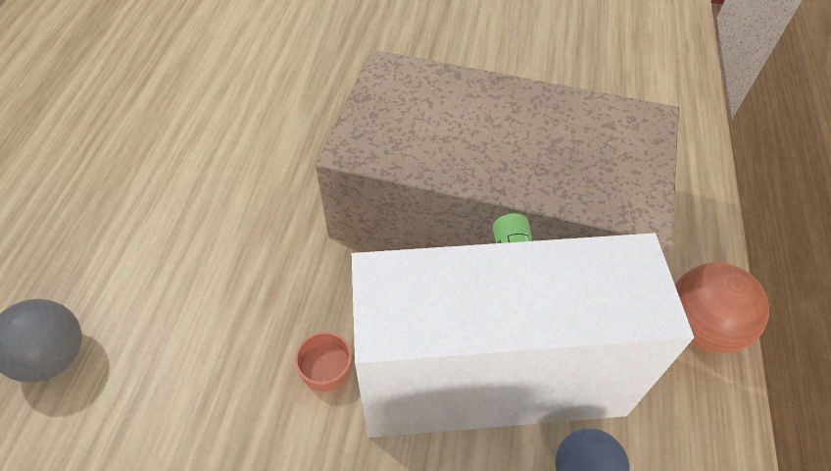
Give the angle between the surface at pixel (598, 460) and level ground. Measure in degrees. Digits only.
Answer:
9
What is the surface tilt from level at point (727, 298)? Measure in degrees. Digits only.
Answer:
23
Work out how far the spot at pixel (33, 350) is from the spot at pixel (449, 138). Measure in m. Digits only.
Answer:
0.277
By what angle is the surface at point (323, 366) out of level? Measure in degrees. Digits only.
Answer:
0
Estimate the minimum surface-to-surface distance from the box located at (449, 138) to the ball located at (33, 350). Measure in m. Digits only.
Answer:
0.168
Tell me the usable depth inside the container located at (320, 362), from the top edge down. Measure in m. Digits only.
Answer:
0.013
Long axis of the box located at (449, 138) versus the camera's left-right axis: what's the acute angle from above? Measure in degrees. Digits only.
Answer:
15
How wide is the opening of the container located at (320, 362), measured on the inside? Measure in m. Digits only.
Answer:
0.031
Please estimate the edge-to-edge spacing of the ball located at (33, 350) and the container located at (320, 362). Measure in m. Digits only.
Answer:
0.132
